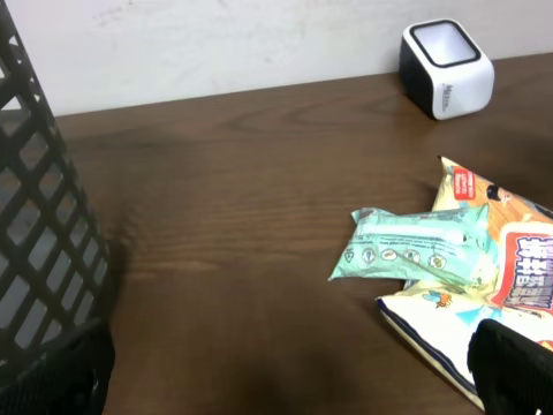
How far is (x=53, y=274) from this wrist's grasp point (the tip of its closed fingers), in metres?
0.196

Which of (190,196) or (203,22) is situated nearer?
(190,196)

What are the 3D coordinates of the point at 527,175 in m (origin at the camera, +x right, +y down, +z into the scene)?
(0.270, -0.034, 0.392)

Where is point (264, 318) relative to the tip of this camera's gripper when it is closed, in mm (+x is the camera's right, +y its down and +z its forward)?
(-12, 57, 213)

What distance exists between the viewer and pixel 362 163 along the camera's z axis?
437mm

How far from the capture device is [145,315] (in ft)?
1.058

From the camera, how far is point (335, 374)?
26.8cm

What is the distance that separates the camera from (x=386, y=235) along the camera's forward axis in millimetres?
297

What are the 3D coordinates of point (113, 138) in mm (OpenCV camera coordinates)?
(-232, -98, 539)

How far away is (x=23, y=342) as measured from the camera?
0.678 feet

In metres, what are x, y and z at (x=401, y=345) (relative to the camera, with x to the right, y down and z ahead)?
(0.094, 0.104, 0.278)

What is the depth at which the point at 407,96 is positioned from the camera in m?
0.537

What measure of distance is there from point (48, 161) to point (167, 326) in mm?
159

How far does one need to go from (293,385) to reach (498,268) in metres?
0.169

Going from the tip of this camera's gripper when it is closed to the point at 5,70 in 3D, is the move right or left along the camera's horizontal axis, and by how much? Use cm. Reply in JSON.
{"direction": "left", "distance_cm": 14.0}

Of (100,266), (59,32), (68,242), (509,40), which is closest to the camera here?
(68,242)

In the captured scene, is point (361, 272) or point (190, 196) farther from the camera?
point (190, 196)

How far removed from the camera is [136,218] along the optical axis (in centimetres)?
41.2

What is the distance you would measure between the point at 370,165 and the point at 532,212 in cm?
18.8

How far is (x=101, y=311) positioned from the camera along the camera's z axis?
305 millimetres

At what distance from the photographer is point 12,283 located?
0.646 ft

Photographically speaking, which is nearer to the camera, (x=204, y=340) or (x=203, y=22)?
(x=204, y=340)

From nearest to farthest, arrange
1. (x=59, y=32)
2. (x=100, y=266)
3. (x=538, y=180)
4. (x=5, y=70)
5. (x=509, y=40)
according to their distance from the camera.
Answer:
1. (x=5, y=70)
2. (x=100, y=266)
3. (x=538, y=180)
4. (x=59, y=32)
5. (x=509, y=40)

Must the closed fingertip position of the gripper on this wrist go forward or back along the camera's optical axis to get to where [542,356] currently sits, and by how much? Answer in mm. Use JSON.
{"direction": "back", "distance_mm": 26}

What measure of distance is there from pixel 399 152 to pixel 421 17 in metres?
0.245

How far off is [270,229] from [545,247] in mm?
231

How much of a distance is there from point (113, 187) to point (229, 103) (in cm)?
22.0
